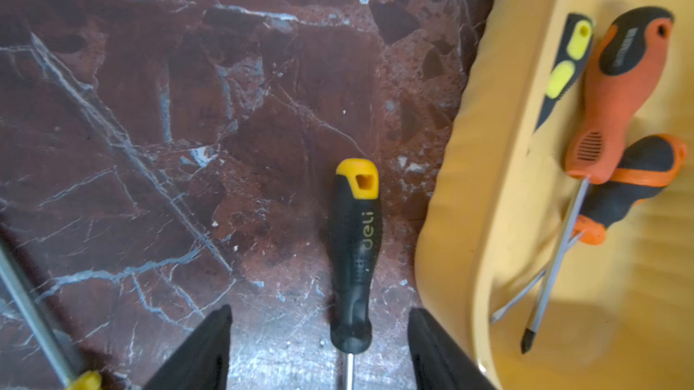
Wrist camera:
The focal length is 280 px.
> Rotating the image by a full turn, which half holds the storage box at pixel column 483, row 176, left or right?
Right.
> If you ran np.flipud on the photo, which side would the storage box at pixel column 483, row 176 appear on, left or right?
Right.
